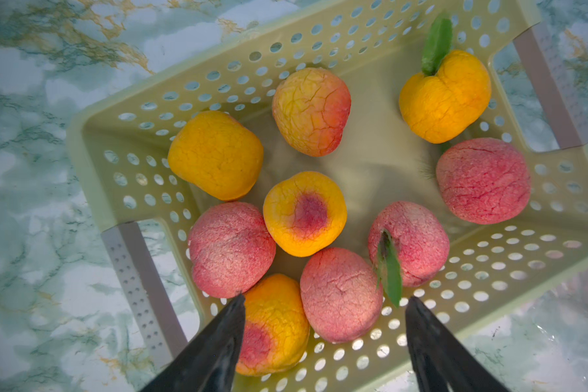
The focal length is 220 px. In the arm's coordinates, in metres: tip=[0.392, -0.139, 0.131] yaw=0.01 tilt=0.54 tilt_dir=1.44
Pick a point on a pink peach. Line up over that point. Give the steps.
Pink peach: pixel (336, 316)
Where the gripper would land: (313, 257)
Error right in the image ≈ 0.016 m
Error up in the image ≈ -0.034 m
Image right, in the arm's axes = (cos(yaw), sin(yaw)) = (cos(0.01), sin(0.01)) = (1.000, 0.010)
Image up, in the arm's axes = (-sin(yaw), cos(yaw)) = (-0.010, 1.000)
Move = error right * image right + error up * image up = 0.016 * (1.000, 0.010) + (-0.034) * (-0.010, 1.000) = (0.016, -0.034) m
New position = tip + move = (0.392, -0.139) + (0.016, -0.034) = (0.408, -0.173) m
Distance to move = sqrt(0.016^2 + (-0.034)^2) = 0.038 m
Lined up already (within 0.02 m)? 0.038 >= 0.02, so no
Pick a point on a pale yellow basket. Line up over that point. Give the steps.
Pale yellow basket: pixel (93, 176)
Where the gripper would land: (313, 257)
Error right in the image ≈ -0.128 m
Error up in the image ≈ 0.056 m
Image right, in the arm's axes = (cos(yaw), sin(yaw)) = (cos(0.01), sin(0.01)) = (1.000, 0.010)
Image up, in the arm's axes = (-sin(yaw), cos(yaw)) = (-0.010, 1.000)
Move = error right * image right + error up * image up = -0.128 * (1.000, 0.010) + 0.056 * (-0.010, 1.000) = (-0.129, 0.055) m
New position = tip + move = (0.392, -0.139) + (-0.129, 0.055) = (0.263, -0.084) m
Distance to move = sqrt((-0.129)^2 + 0.055^2) = 0.140 m
Lined up already (within 0.02 m)? 0.140 >= 0.02, so no
